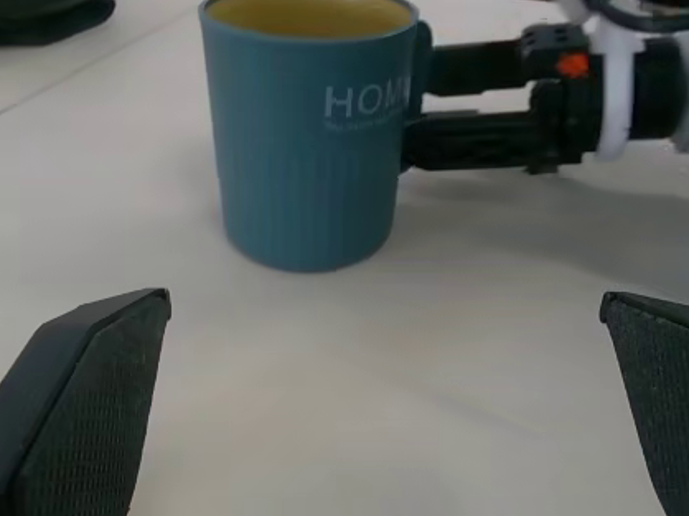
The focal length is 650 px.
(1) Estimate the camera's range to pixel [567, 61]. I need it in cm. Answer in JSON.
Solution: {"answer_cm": 28.0}
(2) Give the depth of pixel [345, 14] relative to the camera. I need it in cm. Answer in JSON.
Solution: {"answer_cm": 26.8}
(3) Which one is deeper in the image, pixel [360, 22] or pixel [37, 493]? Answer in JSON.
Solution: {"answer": "pixel [360, 22]"}
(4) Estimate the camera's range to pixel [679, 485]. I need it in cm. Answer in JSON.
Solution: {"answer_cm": 8.3}
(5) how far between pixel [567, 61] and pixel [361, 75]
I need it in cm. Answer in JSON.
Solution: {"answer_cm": 10.9}
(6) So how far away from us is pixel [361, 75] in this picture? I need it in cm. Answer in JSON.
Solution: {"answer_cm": 22.3}
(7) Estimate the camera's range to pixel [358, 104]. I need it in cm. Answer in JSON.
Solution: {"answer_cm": 22.9}
